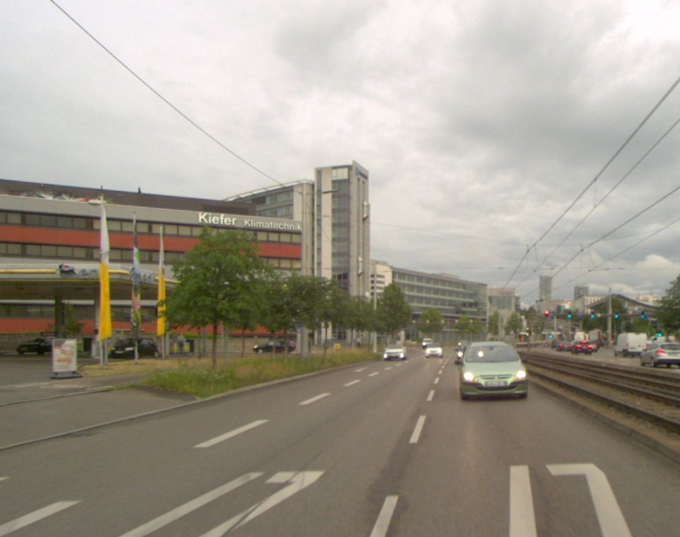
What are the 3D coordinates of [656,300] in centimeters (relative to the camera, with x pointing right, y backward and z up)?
(4116, -6639, -381)

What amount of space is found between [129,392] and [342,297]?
21655 millimetres

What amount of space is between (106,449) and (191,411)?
519cm

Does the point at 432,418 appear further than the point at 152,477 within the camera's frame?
Yes

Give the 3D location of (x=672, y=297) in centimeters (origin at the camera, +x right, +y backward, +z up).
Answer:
(4119, -6303, -329)

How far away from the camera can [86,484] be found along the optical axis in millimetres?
7443

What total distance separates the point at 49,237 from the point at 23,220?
141 inches

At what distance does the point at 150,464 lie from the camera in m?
8.62

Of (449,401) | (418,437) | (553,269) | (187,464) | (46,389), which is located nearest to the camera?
(187,464)

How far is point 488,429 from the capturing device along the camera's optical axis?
9911mm

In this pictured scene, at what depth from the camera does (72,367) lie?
23.7 m

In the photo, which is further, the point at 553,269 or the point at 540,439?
the point at 553,269

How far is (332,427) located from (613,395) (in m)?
8.86

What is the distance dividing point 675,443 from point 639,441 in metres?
0.98

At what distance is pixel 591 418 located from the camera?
9.65 metres

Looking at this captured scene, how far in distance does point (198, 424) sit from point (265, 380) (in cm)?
990

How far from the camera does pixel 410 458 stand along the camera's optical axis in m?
7.73

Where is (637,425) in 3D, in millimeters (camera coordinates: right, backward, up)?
(5617, -9445, -2913)

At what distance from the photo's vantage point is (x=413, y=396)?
16.3 meters

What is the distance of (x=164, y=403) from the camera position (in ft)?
54.1

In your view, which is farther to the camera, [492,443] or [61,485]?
[492,443]

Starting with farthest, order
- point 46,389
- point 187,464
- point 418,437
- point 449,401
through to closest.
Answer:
point 46,389 > point 449,401 > point 418,437 > point 187,464

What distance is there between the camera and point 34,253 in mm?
82136
